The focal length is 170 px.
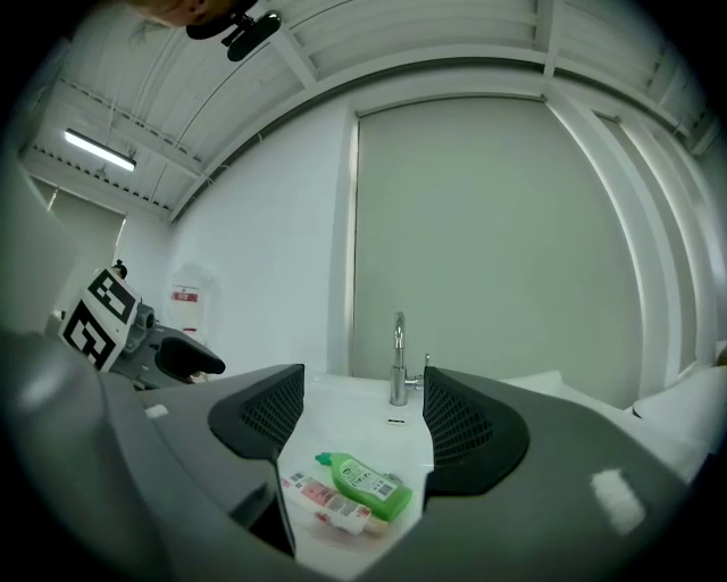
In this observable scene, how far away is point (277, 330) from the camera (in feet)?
2.19

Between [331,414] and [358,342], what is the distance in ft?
1.05

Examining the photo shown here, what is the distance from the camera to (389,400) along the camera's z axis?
430 mm

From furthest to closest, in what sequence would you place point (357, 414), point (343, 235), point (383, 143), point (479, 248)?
point (383, 143) → point (343, 235) → point (479, 248) → point (357, 414)

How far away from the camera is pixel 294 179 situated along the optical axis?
841 mm

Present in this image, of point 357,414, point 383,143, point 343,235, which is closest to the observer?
point 357,414

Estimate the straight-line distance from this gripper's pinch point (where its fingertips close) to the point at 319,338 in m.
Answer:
0.53

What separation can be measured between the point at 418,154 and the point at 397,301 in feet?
2.63

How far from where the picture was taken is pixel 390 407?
398 millimetres

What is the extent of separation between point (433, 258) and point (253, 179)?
54.90 inches

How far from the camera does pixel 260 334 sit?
70.3 centimetres

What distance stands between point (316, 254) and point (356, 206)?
0.36 metres

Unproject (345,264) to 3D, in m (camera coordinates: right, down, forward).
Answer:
(-0.085, -0.091, 0.742)

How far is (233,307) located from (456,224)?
3.929 ft

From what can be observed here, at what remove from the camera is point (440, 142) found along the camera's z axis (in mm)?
745

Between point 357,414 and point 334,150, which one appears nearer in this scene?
point 357,414

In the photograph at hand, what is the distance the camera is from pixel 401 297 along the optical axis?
2.199 ft

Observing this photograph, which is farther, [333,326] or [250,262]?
[250,262]

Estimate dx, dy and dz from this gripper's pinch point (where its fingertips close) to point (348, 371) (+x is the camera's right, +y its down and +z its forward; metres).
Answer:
(-0.064, 0.307, 0.565)

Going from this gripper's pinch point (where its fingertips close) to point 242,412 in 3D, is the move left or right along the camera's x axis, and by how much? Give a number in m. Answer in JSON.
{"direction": "left", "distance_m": 0.035}

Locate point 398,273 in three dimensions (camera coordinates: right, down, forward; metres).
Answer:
(0.135, -0.048, 0.694)

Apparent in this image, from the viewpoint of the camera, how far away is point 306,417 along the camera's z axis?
0.41 m

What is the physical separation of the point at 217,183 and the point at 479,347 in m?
2.78

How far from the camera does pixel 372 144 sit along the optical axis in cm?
90.1

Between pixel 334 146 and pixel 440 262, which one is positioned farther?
pixel 334 146

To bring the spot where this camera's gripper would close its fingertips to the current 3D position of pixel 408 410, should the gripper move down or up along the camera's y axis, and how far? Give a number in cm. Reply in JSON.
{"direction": "down", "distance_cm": 27.0}

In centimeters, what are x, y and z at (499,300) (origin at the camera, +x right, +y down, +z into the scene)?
(49.5, 5.8, 53.9)
